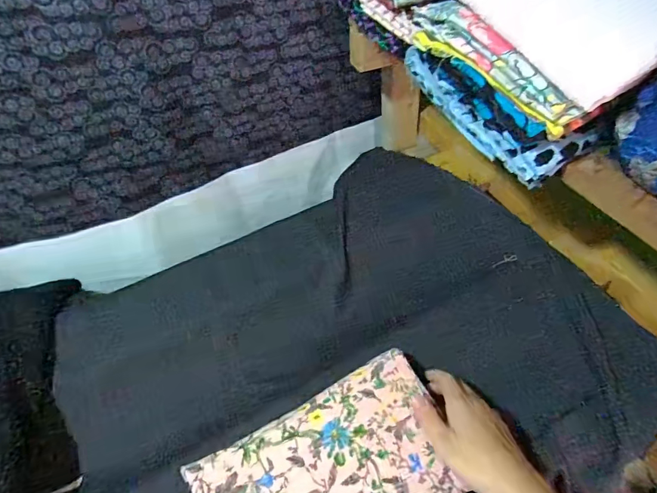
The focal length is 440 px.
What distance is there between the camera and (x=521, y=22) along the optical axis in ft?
1.20

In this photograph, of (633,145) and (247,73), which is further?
(247,73)

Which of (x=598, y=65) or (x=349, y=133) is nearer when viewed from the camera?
(x=598, y=65)

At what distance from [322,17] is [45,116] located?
1.325 feet

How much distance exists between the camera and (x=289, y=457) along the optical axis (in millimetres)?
406

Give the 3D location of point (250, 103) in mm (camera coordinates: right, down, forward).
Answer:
(-123, -231, 711)

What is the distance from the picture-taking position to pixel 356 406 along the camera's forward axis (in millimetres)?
430

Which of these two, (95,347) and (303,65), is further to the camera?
(303,65)

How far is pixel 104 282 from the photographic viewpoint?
2.590ft

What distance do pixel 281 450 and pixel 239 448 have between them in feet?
0.13

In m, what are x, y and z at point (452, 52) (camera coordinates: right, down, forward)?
(0.118, -0.185, 0.400)

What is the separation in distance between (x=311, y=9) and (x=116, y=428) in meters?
0.60

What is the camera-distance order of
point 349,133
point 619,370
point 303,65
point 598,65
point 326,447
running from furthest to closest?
1. point 349,133
2. point 303,65
3. point 619,370
4. point 326,447
5. point 598,65

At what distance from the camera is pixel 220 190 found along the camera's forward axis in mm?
816

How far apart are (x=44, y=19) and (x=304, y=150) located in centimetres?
42.9

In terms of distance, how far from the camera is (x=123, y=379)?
0.54m

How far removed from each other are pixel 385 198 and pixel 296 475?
0.41 meters

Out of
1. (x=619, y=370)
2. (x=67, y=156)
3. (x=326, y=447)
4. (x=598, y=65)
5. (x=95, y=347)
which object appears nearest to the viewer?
(x=598, y=65)

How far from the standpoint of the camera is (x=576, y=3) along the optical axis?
0.34 m

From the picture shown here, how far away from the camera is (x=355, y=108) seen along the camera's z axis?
2.620 ft

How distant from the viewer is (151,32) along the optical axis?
0.58 meters

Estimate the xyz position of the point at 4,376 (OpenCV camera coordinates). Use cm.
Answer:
(-33.6, 13.4, 50.5)

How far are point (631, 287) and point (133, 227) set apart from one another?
0.78m
